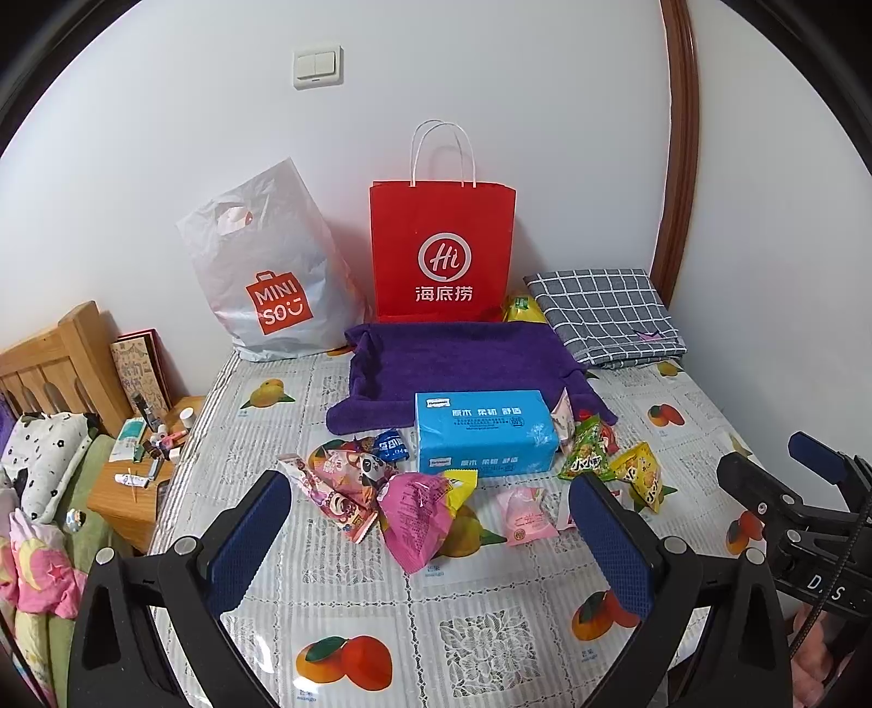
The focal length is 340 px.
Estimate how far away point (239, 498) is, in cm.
32.4
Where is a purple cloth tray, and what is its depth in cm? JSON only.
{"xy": [463, 361], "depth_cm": 54.1}
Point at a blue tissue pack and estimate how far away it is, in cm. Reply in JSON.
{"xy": [482, 433], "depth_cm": 34.5}
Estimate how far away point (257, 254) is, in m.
0.408
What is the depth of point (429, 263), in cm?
51.2
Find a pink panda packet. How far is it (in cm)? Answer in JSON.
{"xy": [348, 479], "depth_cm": 31.3}
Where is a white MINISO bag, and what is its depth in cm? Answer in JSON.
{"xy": [272, 272], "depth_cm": 43.8}
